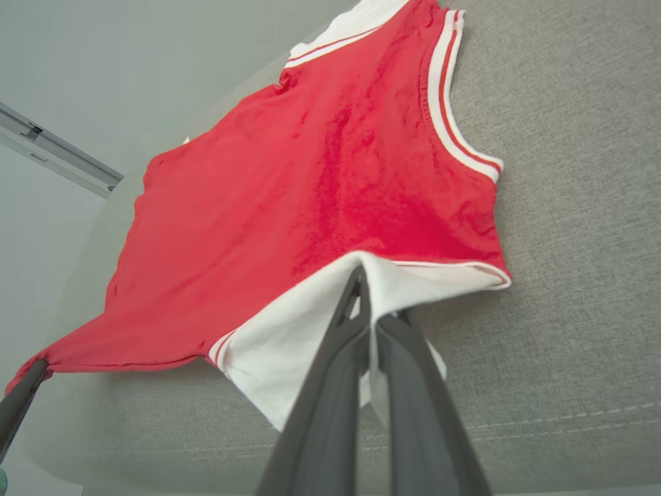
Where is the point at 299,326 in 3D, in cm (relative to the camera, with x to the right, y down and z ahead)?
(-1.2, 3.2, 13.7)

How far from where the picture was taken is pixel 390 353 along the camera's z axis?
7.3 cm

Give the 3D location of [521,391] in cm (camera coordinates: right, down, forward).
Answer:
(8.9, 6.7, 15.0)

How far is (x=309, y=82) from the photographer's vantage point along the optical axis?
335 millimetres

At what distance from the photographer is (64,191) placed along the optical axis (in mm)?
978

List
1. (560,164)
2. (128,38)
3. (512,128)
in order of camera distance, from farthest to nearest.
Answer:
(128,38) > (512,128) > (560,164)

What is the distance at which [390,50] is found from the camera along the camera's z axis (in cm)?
26.4

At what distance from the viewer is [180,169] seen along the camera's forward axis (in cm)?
43.9

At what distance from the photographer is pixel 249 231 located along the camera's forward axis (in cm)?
28.8

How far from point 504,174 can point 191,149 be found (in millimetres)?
390

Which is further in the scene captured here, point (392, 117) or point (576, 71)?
point (392, 117)

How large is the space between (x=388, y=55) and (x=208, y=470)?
0.35m

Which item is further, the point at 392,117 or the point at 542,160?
the point at 392,117

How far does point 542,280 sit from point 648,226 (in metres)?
0.05

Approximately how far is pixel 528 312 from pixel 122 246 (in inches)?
20.23

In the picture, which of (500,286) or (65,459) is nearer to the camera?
(500,286)

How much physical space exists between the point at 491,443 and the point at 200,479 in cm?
22.0

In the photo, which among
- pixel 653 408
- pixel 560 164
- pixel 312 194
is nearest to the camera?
pixel 653 408

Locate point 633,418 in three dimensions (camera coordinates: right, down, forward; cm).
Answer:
(12.4, 7.1, 12.6)

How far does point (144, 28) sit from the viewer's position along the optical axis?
78.5cm

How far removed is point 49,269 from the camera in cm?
89.5

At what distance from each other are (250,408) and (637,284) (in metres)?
0.24

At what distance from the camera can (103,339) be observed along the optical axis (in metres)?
0.31
